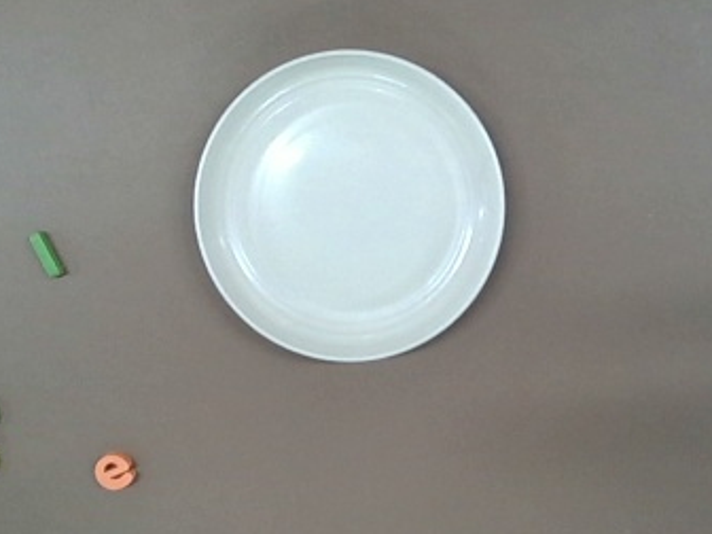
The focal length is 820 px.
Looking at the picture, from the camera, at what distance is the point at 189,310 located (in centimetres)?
56.2

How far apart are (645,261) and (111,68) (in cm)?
37.8

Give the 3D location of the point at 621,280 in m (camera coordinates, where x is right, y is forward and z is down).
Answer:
(0.179, 0.549, 0.009)

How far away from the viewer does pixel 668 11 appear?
52.9 centimetres

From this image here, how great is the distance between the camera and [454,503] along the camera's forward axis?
0.570 meters

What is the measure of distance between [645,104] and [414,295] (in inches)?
7.72

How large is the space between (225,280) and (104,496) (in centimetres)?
18.6

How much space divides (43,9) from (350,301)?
11.01 inches

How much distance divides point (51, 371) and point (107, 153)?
0.514ft

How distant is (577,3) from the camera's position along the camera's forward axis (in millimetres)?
530

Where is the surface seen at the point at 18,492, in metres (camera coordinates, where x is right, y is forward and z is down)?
(-0.242, 0.582, 0.161)

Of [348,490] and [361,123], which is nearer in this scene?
[361,123]

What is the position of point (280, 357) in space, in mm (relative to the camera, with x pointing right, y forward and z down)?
(-52, 563, 62)

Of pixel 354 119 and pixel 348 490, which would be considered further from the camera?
pixel 348 490

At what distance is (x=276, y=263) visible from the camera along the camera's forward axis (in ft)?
1.805

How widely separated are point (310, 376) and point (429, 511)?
12.8cm

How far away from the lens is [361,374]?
0.563m

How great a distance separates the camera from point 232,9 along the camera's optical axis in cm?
53.9

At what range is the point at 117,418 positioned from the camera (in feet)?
1.880

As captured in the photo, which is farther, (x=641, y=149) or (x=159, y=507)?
(x=159, y=507)

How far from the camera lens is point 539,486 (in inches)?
22.29
